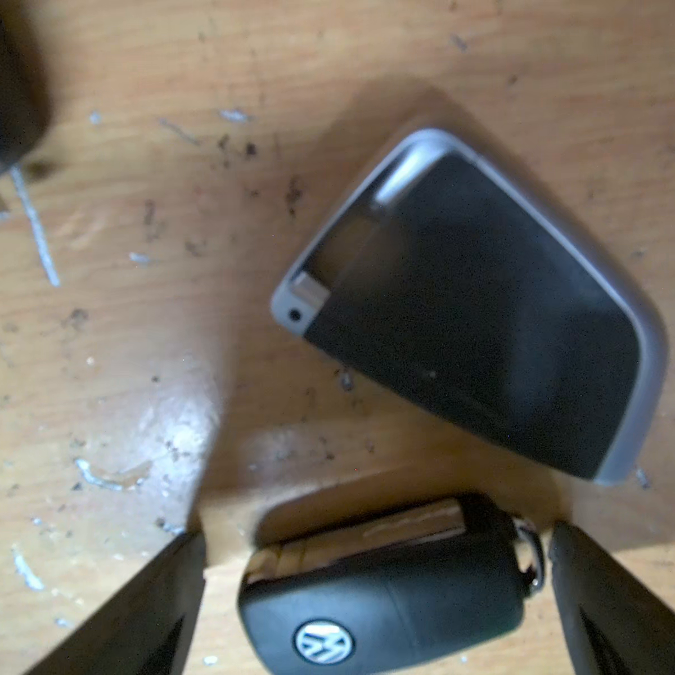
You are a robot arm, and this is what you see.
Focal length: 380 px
How much should the claw move across and up or down to aim at the VW badge? Give it in centimetres. Answer in JSON. Count left and down as positive.
=> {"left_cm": 1.1, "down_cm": 0.7}
Estimate the distance between the fingertips and the car key. Give it in centimetres. Answer in JSON.
=> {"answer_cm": 1.5}
